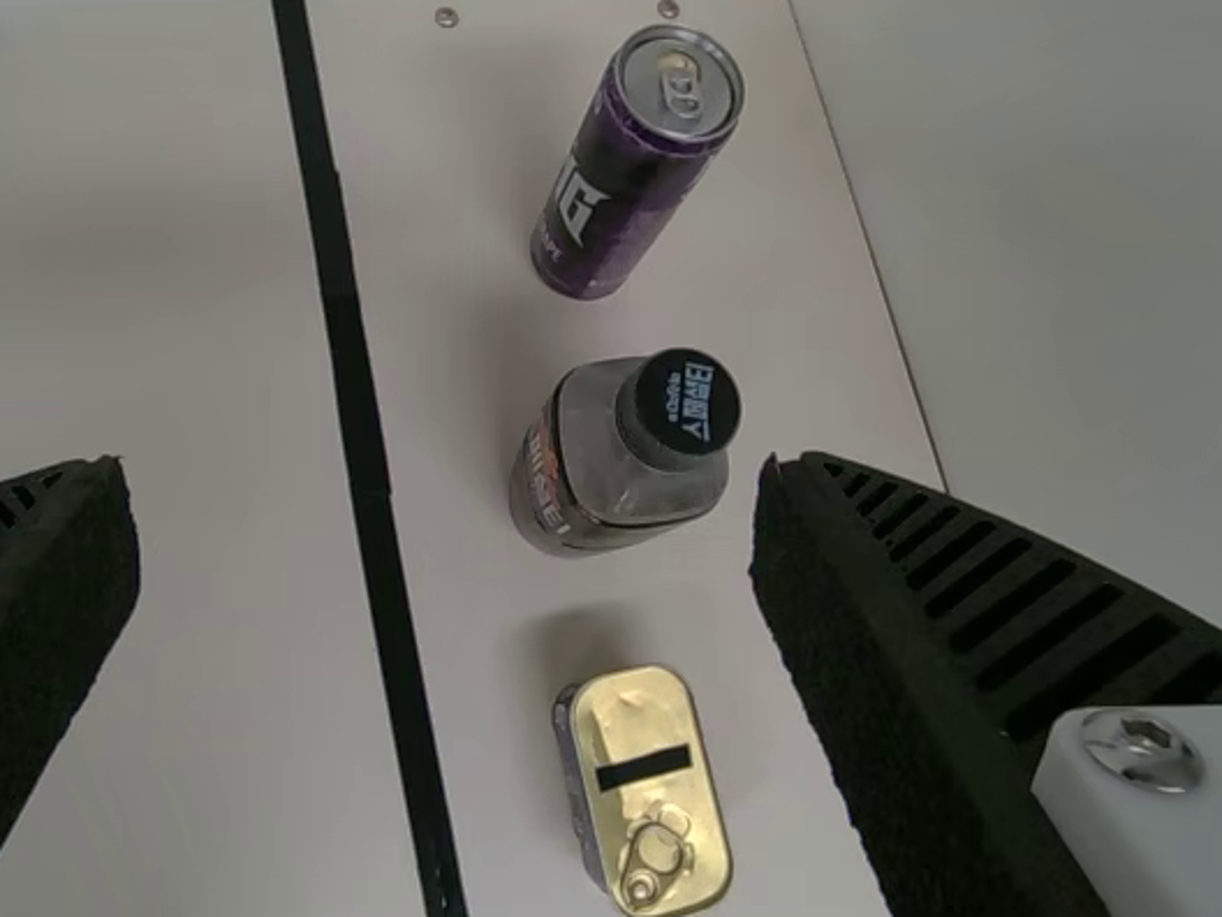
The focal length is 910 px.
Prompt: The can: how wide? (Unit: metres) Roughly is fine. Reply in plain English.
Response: Maybe 0.05 m.

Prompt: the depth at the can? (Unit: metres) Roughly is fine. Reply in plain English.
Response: It's roughly 0.38 m from the lens.

